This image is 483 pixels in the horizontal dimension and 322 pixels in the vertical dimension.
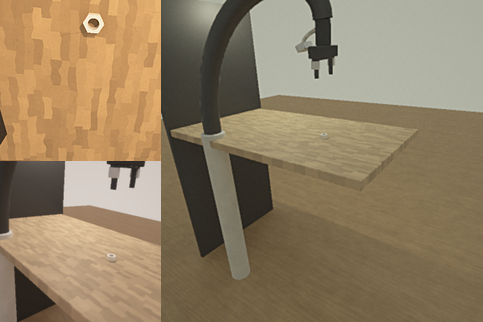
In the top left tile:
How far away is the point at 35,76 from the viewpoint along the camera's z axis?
1.162 ft

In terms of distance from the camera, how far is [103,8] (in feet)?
0.96

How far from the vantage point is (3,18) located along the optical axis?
0.31 meters

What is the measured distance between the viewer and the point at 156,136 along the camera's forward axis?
39.7 centimetres

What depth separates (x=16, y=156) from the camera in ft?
1.44

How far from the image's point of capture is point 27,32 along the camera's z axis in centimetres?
32.1

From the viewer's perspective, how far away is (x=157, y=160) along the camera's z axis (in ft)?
1.40

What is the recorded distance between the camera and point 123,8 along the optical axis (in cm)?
29.1
